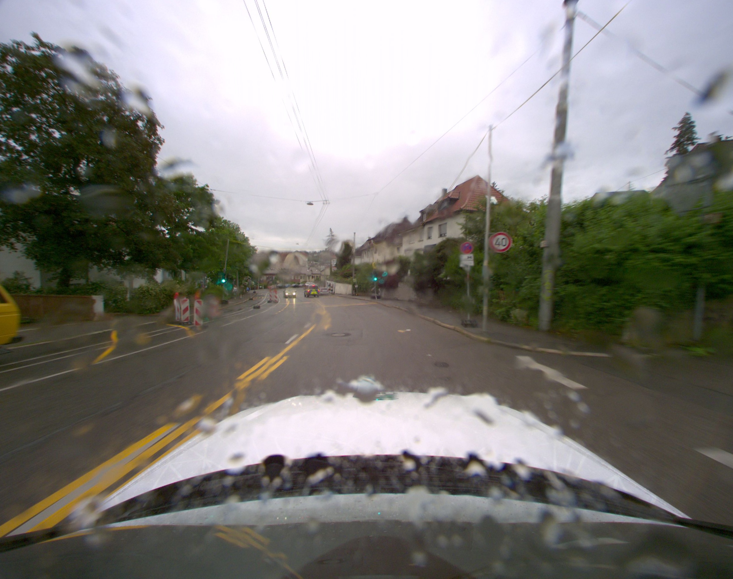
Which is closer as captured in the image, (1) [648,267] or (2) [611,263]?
(1) [648,267]

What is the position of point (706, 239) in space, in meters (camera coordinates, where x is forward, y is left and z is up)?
(5.51, -6.73, 0.96)

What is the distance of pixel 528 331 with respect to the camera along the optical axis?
8.00m

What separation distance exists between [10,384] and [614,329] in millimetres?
11958

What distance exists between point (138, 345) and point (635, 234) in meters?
12.8

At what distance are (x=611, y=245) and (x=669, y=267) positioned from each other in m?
1.05

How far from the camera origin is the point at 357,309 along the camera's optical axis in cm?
1871

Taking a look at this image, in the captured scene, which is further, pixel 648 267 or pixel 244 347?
pixel 244 347

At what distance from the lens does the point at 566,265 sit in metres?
7.45

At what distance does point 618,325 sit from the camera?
6360 mm

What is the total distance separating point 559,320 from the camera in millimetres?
8100

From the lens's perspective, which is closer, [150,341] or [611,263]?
[611,263]

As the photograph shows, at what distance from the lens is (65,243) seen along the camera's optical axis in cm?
1748

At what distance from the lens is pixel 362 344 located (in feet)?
24.2

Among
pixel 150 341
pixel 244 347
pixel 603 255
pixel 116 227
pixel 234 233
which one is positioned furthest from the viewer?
pixel 234 233

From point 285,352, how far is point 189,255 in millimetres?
19649

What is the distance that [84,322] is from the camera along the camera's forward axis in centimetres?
1240

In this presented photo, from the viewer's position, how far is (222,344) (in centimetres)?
785

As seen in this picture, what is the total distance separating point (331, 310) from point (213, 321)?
7.25 meters

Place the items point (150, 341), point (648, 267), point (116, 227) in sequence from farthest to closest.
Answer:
point (116, 227), point (150, 341), point (648, 267)

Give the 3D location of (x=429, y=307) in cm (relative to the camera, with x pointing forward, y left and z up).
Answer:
(1741, -366, -123)

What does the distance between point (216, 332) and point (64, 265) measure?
16026mm

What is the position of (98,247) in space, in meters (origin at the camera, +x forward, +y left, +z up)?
(14.99, 14.92, 2.17)
